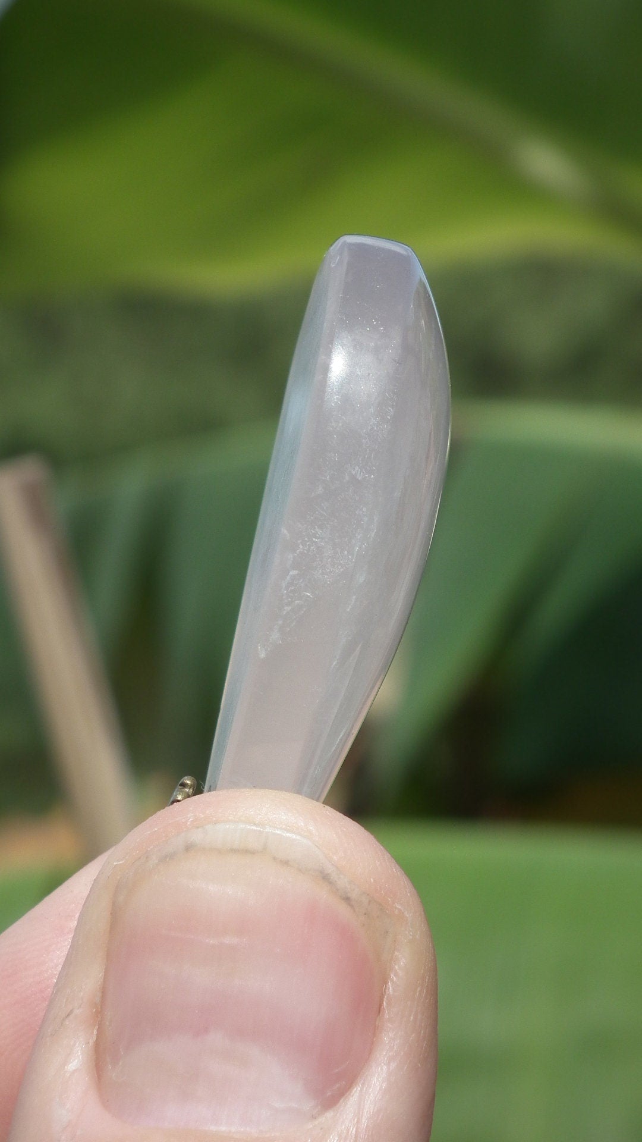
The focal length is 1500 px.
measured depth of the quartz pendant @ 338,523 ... 3.2 inches
